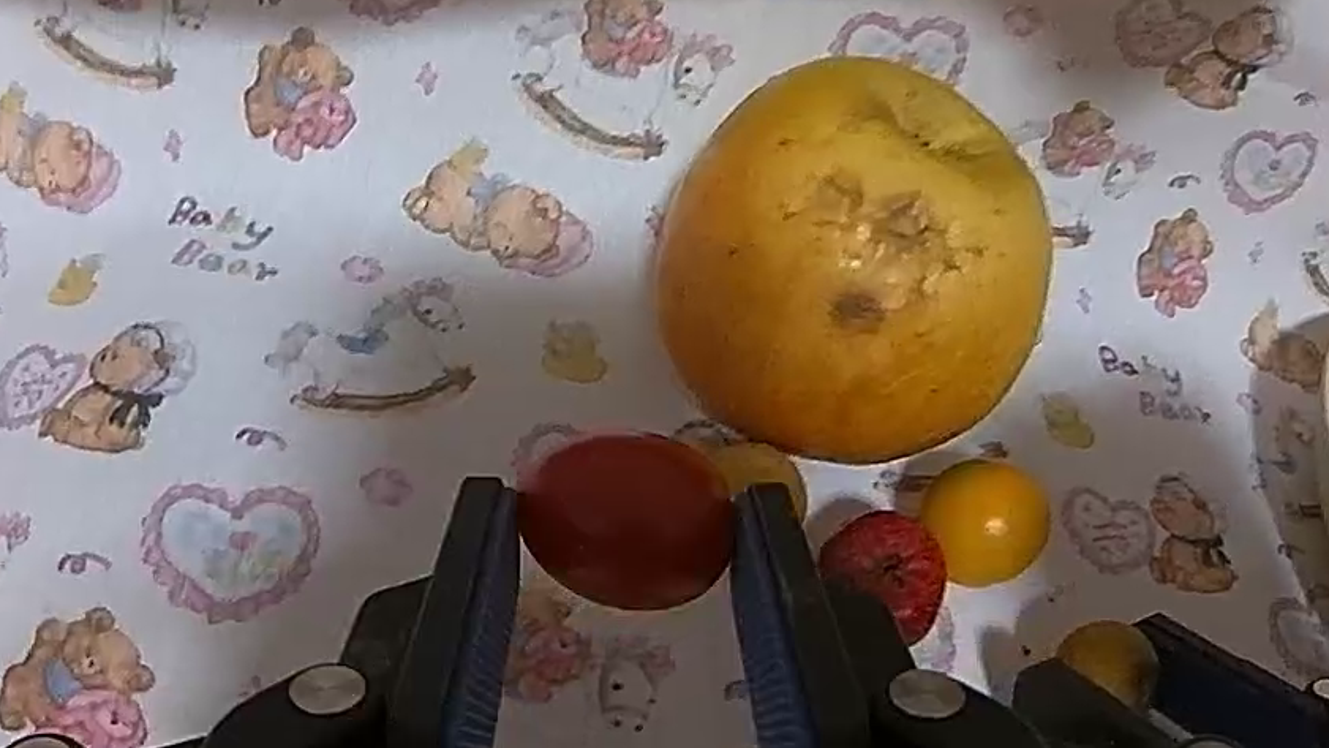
Viewed in portrait after a clockwise quarter-turn, does the red fruit near x=885, y=554 lie toward the bottom or top? Answer: bottom
With 12 o'clock as straight ahead, which is closer to the direction of the red fruit near x=885, y=554 for a viewer in front of the camera looking back at it: 3 o'clock or 9 o'clock? Answer: 9 o'clock
If this photo were cropped to just its left half, would most of the baby-bear print cloth near x=130, y=253 survive the crop? Answer: yes
